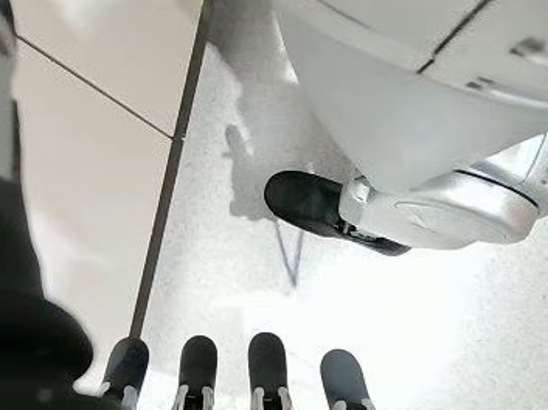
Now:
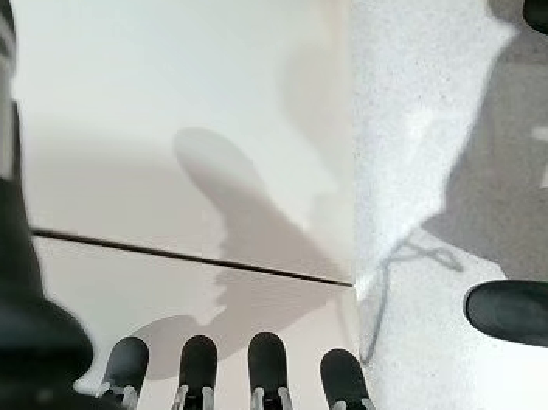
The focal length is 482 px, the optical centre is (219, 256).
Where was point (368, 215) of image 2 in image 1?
[212, 83]
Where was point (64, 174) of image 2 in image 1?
out of view
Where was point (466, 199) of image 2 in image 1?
[296, 92]
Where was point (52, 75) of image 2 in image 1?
out of view
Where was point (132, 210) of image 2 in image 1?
out of view
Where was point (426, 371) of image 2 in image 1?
[218, 236]
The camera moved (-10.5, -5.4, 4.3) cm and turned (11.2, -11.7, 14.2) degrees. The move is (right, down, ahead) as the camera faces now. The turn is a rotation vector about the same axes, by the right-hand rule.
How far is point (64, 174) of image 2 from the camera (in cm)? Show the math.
Match in image 1: out of view, so can't triangulate
Depth by eye ≈ 15.1 cm
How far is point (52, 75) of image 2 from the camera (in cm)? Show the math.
Match in image 1: out of view, so can't triangulate
Depth by eye ≈ 14.7 cm
